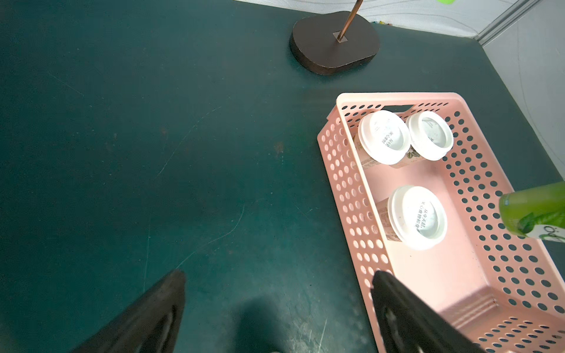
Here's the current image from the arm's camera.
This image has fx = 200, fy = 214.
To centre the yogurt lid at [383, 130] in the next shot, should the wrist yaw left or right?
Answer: right
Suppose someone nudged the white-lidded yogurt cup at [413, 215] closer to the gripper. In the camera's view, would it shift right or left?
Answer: left
